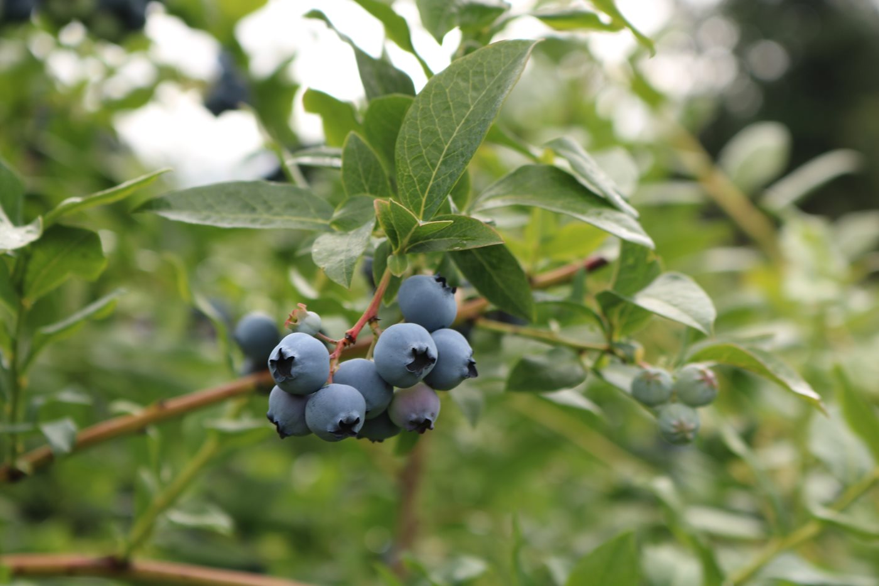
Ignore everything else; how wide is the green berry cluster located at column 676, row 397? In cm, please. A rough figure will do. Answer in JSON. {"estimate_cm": 2}
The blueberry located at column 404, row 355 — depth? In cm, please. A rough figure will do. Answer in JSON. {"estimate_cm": 25}
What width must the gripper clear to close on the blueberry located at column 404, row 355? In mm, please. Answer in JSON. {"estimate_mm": 14}
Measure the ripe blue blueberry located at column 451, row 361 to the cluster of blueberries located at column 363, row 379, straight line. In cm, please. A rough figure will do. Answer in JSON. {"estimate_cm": 2}
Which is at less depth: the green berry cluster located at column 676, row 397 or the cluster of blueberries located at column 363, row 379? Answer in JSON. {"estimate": "cluster of blueberries"}
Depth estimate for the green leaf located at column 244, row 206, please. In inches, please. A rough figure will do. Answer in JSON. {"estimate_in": 11}
